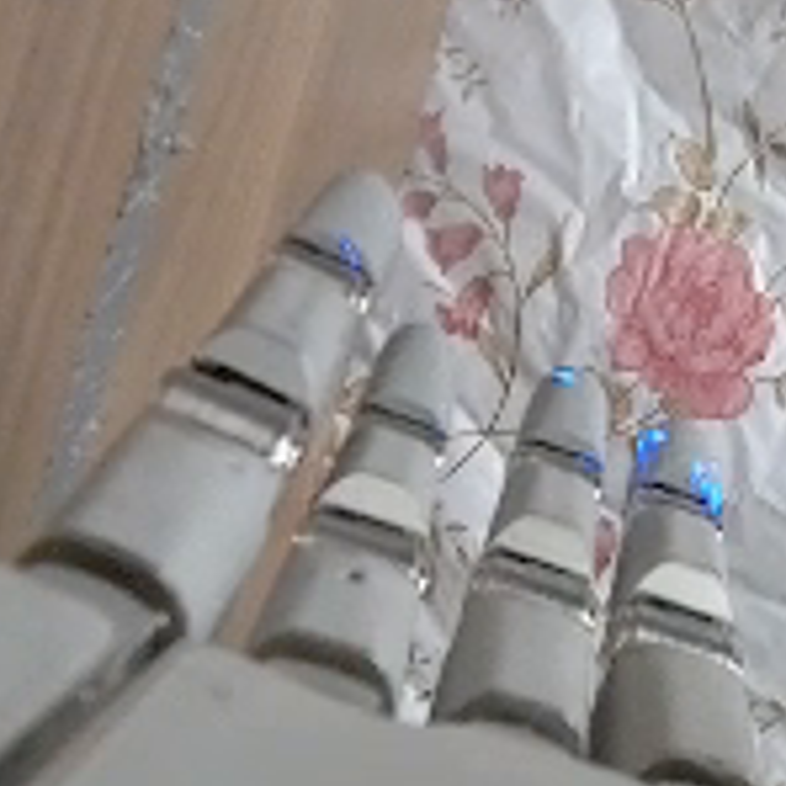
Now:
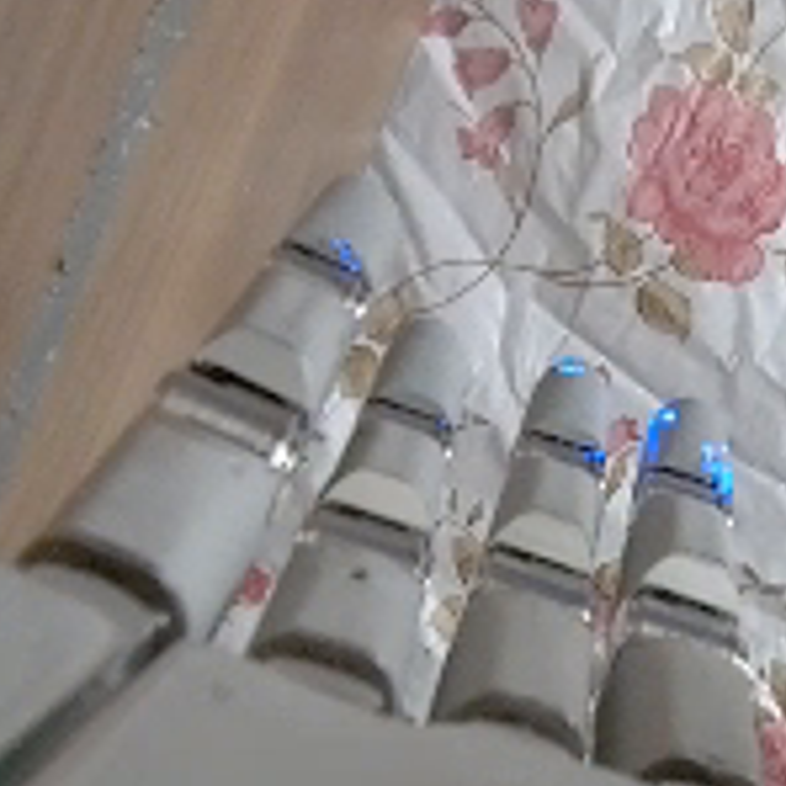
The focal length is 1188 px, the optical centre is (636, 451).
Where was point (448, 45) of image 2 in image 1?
[419, 226]
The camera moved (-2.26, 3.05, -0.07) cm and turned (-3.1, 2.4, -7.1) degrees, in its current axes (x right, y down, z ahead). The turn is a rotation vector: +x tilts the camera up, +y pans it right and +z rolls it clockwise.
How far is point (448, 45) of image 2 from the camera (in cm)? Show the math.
Same point in image 1: (419, 226)
Lens distortion: small, but non-square pixels can throw off triangulation
Depth ≈ 51.5 cm
